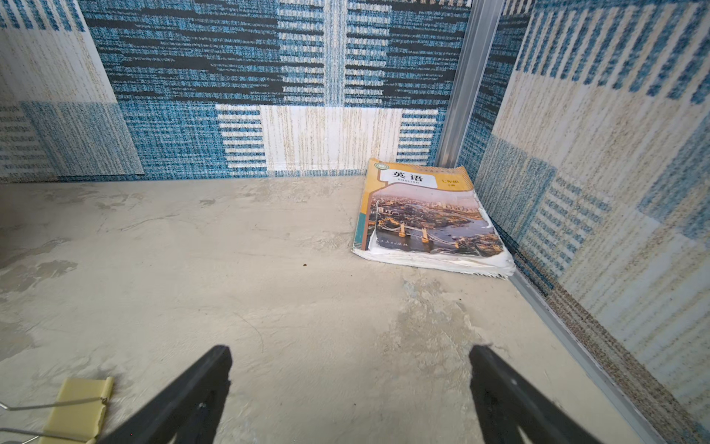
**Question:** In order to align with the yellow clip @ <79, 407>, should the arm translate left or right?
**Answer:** left

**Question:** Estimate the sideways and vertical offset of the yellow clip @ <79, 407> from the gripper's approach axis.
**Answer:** left by 182 mm / down by 91 mm

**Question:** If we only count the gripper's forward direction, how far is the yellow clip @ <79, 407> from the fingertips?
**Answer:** about 33 mm

